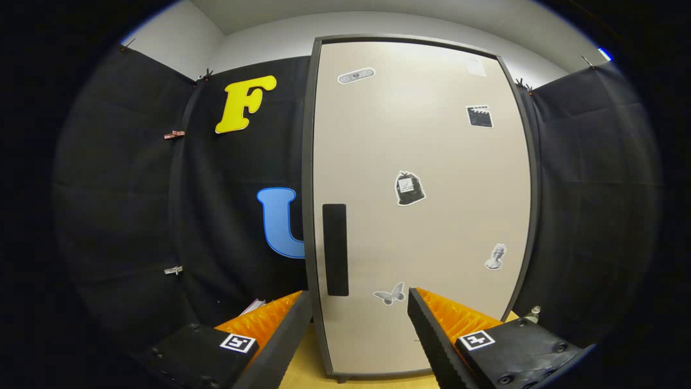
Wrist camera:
[request] i need the depth for pixel <421, 250>
Tell me briefly.
[reply] Roughly 26.4 centimetres.
[request] What's the spatial distance between pixel <187, 132> and pixel <531, 200>? Tell me briefly.
[reply] Around 114.7 centimetres, point to point.
[request] Is it pixel <495, 175> or pixel <280, 84> that's farther from the camera? Tell me briefly.
[reply] Pixel <280, 84>.
[request] which one is more distant pixel <187, 132> or pixel <531, 200>
Answer in a sentence.
[reply] Pixel <187, 132> is further away.
